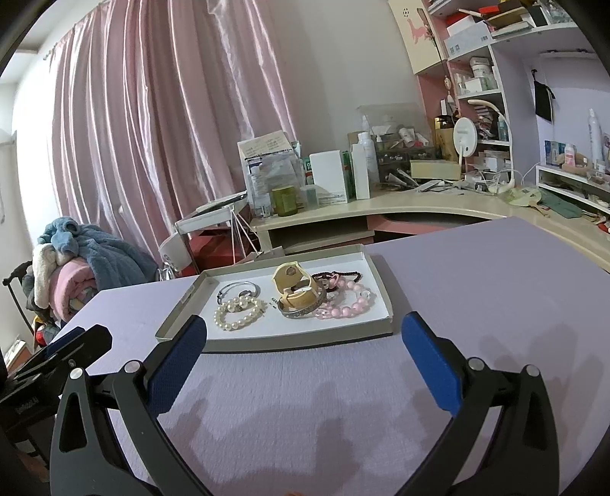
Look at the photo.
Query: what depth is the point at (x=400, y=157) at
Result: 91.3 cm
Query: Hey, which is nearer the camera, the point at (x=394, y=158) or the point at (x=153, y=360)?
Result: the point at (x=153, y=360)
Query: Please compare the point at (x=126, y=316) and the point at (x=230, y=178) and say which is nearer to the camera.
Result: the point at (x=126, y=316)
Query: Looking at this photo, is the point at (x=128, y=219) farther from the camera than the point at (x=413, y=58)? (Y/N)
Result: Y
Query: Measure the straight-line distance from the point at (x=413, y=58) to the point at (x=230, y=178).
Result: 113.0 cm
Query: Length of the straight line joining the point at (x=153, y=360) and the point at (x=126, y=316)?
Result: 43.1 cm
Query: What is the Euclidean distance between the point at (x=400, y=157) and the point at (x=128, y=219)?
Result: 140.5 cm
